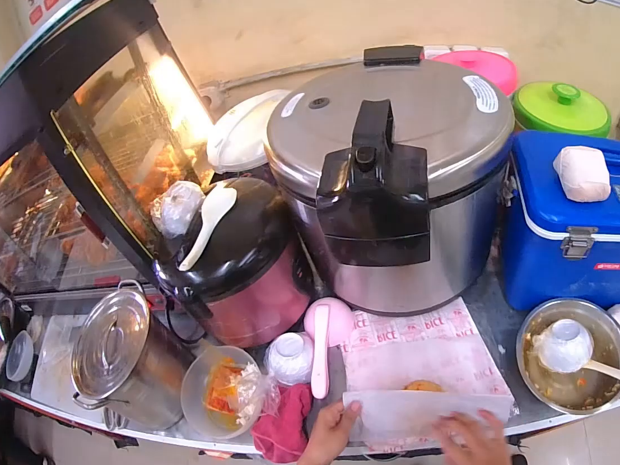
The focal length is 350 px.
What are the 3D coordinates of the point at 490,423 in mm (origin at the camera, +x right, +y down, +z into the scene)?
(223, 252, 355)

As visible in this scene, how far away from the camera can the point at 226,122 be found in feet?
2.601

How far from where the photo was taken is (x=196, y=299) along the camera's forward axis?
52.3 centimetres

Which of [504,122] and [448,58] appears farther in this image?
[448,58]

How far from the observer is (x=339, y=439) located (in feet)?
1.413

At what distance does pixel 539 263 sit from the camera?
434 millimetres

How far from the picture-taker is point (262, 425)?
0.505m

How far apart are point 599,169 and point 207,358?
28.64 inches

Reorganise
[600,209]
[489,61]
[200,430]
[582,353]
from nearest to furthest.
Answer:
[600,209] < [582,353] < [200,430] < [489,61]

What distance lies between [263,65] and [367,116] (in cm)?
73.2

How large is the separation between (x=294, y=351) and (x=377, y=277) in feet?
0.628

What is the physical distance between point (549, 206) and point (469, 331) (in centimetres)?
28.5

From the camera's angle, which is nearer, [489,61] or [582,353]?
[582,353]

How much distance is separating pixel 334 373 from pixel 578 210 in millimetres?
489

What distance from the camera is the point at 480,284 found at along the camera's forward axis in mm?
618

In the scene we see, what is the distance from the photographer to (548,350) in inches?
17.23

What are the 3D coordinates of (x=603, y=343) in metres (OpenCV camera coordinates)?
(0.508, 0.193, 0.421)

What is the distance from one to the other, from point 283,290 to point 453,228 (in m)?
0.312

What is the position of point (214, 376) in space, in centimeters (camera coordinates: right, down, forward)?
(-19.7, 25.8, 60.1)

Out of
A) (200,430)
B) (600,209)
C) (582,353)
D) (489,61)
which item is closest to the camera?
(600,209)

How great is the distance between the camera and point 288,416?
1.611ft

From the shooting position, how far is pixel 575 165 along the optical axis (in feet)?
1.114

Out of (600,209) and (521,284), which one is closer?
(600,209)
